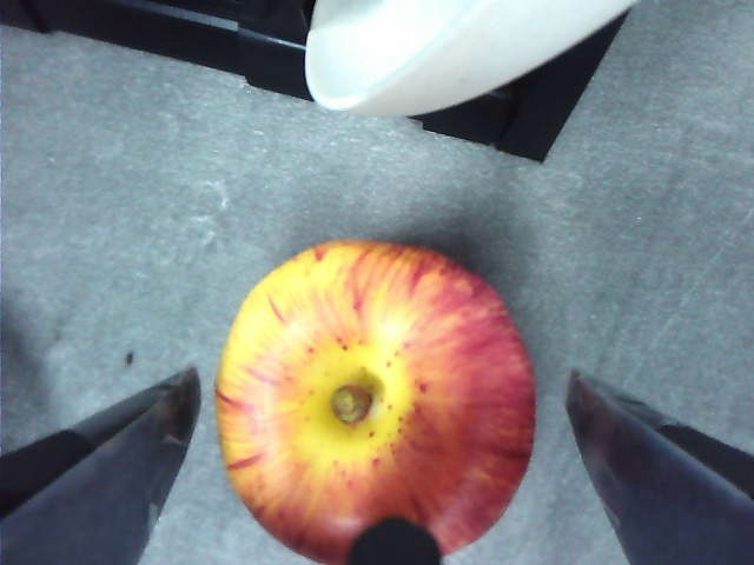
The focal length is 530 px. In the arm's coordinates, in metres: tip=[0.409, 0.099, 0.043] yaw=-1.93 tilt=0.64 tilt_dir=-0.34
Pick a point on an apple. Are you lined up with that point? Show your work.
Apple: at (375, 389)
Spot straight below the gripper: (386, 383)
Gap right in the picture ≈ -0.002 m
Gap up in the picture ≈ -0.004 m
Picture right, in the arm's axes = (cos(yaw), sin(yaw)) = (cos(-1.93), sin(-1.93)) = (-0.352, -0.936)
Picture up, in the arm's axes = (-sin(yaw), cos(yaw)) = (0.936, -0.352)
Move = gap right · picture right + gap up · picture up = -0.002 · (-0.352, -0.936) + (-0.004) · (0.936, -0.352) = (-0.003, 0.003) m
Target = tip + move = (0.409, 0.099) + (-0.003, 0.003) = (0.406, 0.102) m
Length of the move = √((-0.003)² + 0.003²) = 0.004 m
Lined up (within 0.02 m)? 0.004 < 0.02, so yes
